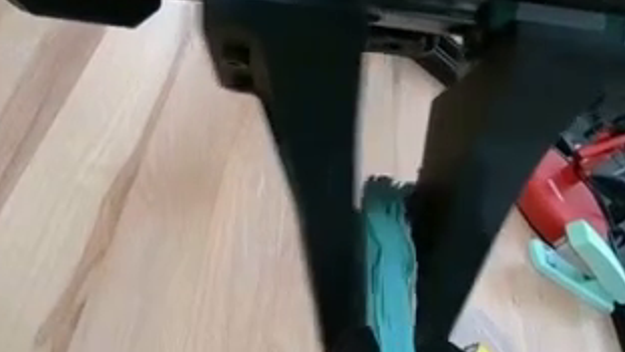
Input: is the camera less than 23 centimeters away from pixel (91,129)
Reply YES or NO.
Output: NO
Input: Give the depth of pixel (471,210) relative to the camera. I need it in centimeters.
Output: Roughly 13 centimeters.
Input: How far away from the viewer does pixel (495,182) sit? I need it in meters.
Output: Close to 0.13 meters.
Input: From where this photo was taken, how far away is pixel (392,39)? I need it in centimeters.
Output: Somewhere near 15 centimeters.
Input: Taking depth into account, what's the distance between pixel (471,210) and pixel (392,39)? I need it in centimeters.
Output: 4 centimeters or so.
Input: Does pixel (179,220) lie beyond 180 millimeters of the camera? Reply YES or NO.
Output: YES
